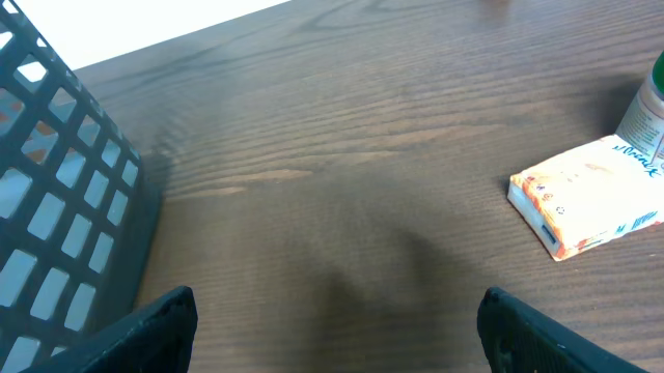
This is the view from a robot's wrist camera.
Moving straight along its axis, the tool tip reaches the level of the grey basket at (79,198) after 11.4 cm.
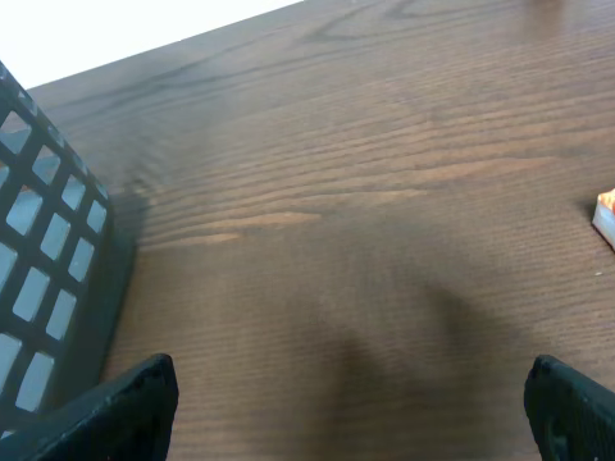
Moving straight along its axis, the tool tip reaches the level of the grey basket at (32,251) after 11.3 cm.
